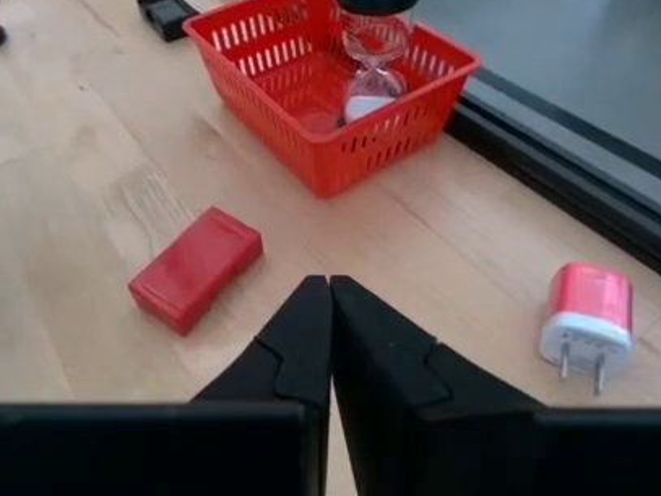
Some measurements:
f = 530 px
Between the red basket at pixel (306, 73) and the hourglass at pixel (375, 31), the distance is 12 cm.
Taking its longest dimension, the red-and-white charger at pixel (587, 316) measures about 4 cm.
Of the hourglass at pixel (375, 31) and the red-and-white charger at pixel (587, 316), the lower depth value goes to the red-and-white charger.
